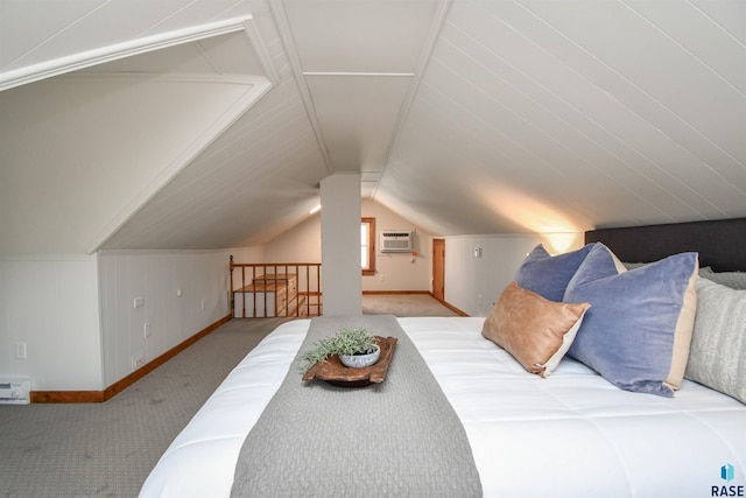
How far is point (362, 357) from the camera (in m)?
1.392
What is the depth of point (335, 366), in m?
1.295
